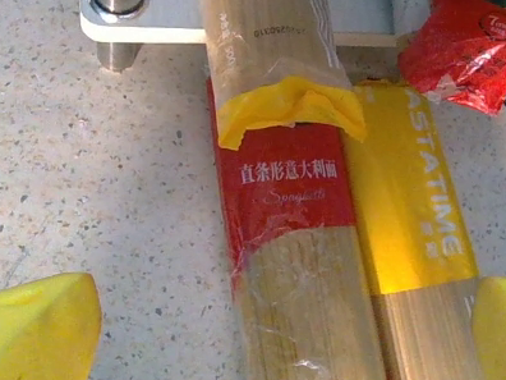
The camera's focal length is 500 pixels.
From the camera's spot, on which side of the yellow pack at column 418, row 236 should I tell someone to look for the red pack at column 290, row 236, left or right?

left

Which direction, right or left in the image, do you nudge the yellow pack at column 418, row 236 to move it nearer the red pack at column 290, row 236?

left

